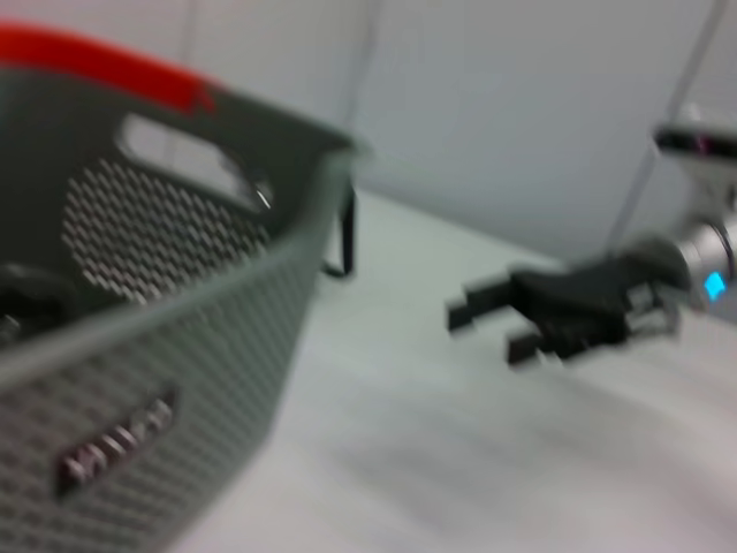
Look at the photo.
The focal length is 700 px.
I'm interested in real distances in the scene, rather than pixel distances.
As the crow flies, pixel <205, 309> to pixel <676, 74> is 73.5cm.
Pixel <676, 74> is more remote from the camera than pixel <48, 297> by 32.7cm.
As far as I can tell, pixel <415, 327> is 62.2cm from the camera.
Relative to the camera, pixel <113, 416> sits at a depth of 23.9cm.
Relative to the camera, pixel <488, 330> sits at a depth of 65.3cm.
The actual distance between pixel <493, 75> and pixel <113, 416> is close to 76.0cm.
